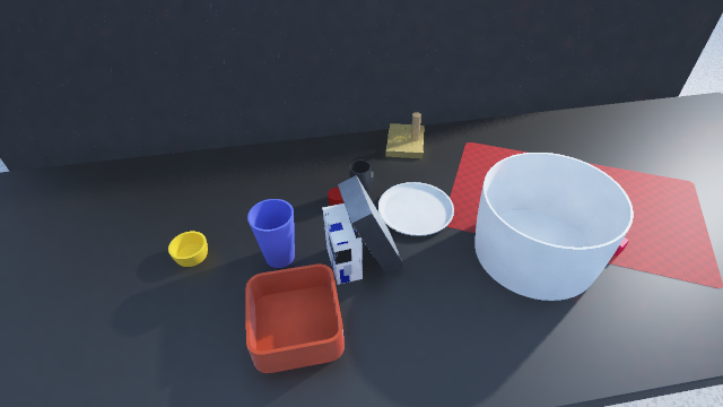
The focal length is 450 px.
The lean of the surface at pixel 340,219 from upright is 90 deg.
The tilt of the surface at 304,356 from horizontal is 90 deg.
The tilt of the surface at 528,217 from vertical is 90 deg.
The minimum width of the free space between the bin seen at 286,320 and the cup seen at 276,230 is 1.6 inches.
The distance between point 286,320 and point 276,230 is 5.3 inches.
